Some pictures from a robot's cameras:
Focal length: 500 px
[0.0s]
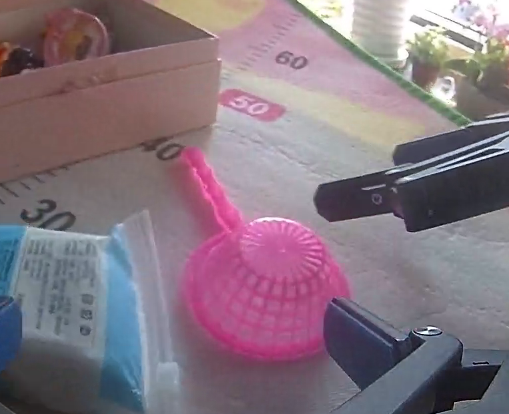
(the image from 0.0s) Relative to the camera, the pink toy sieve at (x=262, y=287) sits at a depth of nine inches.
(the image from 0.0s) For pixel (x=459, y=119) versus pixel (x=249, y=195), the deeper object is pixel (x=459, y=119).
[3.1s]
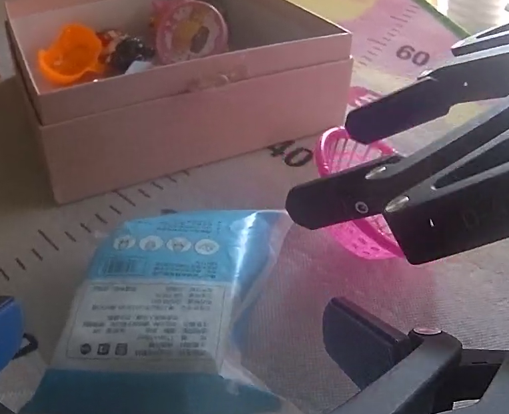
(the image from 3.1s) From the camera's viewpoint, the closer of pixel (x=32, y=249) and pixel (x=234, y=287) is pixel (x=234, y=287).
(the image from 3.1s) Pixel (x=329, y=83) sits twelve inches from the camera.
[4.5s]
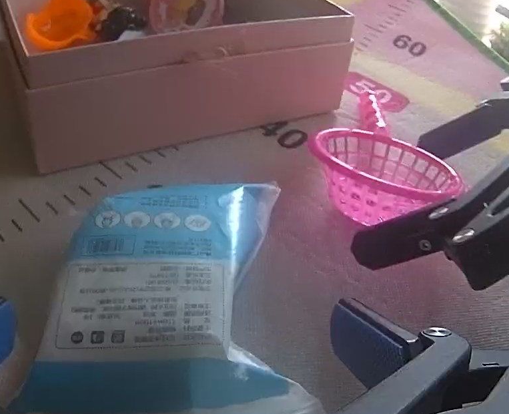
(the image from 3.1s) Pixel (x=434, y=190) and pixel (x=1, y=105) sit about thirteen inches from each other.
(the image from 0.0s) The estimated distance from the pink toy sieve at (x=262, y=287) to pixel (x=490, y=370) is five inches.
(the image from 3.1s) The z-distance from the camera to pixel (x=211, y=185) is eleven inches.
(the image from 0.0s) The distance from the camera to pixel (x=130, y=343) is seven inches.
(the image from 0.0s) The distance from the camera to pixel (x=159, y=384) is seven inches.
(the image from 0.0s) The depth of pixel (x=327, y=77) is eighteen inches.
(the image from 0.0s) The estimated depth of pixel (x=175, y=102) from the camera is thirteen inches.
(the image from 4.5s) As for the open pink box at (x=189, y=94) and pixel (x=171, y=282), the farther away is the open pink box at (x=189, y=94).
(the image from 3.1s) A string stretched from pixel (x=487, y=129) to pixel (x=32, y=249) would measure eight inches.
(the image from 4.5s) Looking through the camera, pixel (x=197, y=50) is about ten inches away.
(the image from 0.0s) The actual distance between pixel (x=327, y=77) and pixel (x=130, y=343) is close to fourteen inches.
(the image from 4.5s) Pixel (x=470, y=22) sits sixty-nine inches from the camera.
